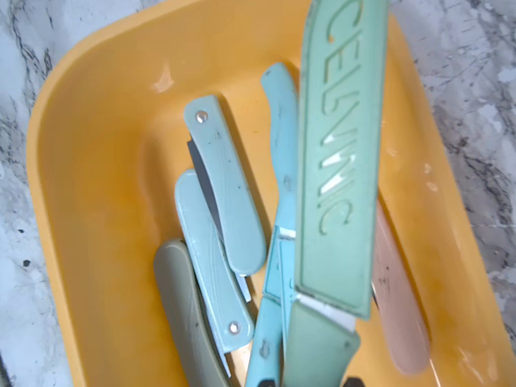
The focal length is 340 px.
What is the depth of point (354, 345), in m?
0.079
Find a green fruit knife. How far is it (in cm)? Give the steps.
Pixel: (345, 35)
Opposite edges: (297, 205), (374, 210)
Size in the image = √((374 - 297)² + (210 - 205)²) = 77 px
Actual size ≈ 1.9 cm
Depth = focal length × actual size / size in the image = 340 × 1.9 / 77 = 8.4 cm
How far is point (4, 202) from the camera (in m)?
0.216
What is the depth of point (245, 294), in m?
0.188
